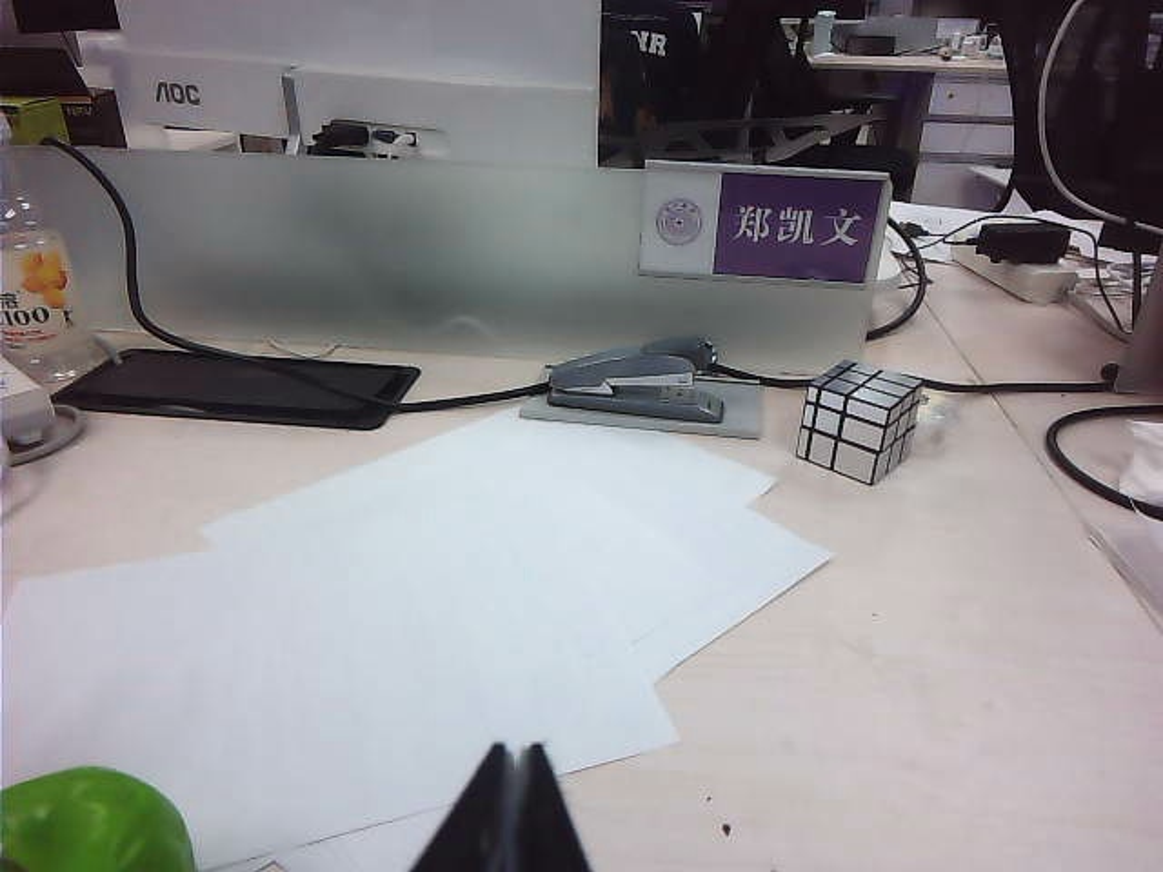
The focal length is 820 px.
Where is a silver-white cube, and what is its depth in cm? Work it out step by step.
Pixel: (858, 422)
Edges: (804, 408), (912, 435)
Span in the image = √((912 - 804)² + (435 - 408)²) = 111 px
True span ≈ 7.5 cm
Distance from the camera = focal length × true span / span in the image = 820 × 7.5 / 111 = 55.4 cm
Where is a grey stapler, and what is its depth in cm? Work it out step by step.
Pixel: (647, 380)
Edges: (549, 380), (693, 380)
Span in the image = 693 - 549 = 144 px
True span ≈ 10.9 cm
Distance from the camera = focal length × true span / span in the image = 820 × 10.9 / 144 = 62.1 cm
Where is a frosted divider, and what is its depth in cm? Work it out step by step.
Pixel: (458, 258)
Edges: (472, 353), (481, 166)
Span in the image = √((481 - 472)² + (353 - 166)²) = 187 px
True span ≈ 16.1 cm
Distance from the camera = focal length × true span / span in the image = 820 × 16.1 / 187 = 70.6 cm
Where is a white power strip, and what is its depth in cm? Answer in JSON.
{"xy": [26, 407], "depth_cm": 55.6}
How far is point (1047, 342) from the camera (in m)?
0.771
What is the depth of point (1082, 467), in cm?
57.3
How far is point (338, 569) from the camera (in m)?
0.463
